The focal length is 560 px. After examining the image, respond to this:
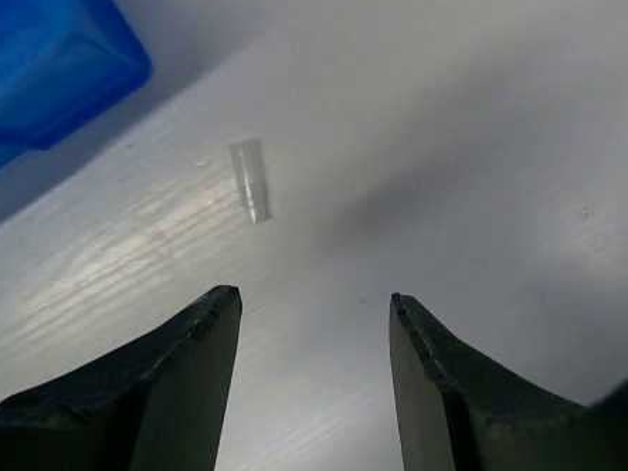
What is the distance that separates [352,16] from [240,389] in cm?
15.8

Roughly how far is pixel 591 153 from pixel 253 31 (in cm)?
14.5

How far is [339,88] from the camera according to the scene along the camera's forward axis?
0.727ft

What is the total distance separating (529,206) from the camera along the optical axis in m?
0.23

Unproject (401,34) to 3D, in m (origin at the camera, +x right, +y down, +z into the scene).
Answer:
(0.035, -0.079, 0.219)

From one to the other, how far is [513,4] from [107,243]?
0.620 feet

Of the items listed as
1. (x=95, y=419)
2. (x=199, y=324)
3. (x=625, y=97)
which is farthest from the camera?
(x=625, y=97)

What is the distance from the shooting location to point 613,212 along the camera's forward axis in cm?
22.5

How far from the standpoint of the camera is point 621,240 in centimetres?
22.6

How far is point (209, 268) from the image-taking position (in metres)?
0.23

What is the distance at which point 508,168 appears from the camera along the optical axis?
224 mm

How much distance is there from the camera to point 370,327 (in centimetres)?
23.1

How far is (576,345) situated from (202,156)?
17.5 centimetres

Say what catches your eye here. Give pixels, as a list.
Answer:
- small clear cap (250, 179)

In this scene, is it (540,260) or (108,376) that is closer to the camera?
(108,376)

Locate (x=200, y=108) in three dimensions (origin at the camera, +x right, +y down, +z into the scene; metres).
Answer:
(-0.045, -0.050, 0.223)

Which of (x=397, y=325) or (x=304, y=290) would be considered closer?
(x=397, y=325)

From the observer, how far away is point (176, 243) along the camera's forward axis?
22.8 cm
